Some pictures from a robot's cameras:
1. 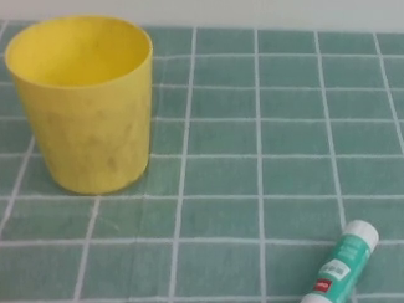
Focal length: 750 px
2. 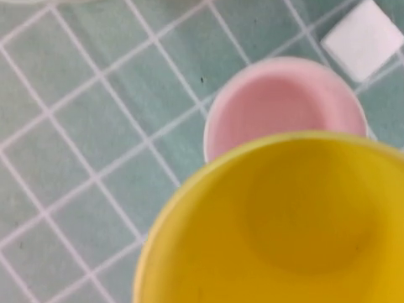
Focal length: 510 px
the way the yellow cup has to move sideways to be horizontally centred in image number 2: left.
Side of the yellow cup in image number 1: left.
